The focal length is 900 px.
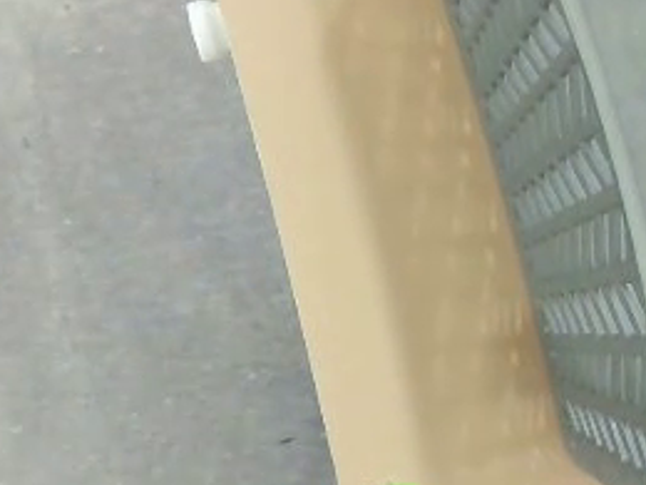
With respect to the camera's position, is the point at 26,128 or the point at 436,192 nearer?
the point at 436,192

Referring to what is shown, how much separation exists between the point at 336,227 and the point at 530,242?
0.067m

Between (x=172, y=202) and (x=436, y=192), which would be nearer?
(x=436, y=192)

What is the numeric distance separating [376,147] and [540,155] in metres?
0.081

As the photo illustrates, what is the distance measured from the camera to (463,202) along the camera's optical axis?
0.313 meters

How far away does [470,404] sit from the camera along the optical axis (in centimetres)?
30.6

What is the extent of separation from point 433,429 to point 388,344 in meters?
0.033

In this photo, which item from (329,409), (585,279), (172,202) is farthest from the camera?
(172,202)

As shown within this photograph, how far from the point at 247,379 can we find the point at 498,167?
90.1 cm

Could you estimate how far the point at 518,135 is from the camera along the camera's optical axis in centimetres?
26.6

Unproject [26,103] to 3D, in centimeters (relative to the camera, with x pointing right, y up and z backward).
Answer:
(-41.0, 19.8, -119.7)

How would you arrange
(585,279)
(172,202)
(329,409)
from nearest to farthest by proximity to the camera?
(585,279), (329,409), (172,202)

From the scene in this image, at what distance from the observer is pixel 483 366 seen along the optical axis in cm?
30.7

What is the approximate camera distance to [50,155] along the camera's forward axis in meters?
1.191

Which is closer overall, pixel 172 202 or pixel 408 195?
pixel 408 195

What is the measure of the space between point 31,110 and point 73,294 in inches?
10.50

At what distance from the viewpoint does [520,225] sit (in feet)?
0.967

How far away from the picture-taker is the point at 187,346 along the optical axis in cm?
117.4

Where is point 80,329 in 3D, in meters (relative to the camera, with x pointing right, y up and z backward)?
(-0.323, -0.117, -1.171)

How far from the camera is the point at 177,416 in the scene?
3.821 ft

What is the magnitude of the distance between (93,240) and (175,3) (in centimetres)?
35.0

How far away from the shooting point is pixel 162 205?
1188 millimetres

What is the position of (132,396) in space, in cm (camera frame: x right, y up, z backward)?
(-25.0, -20.6, -116.5)
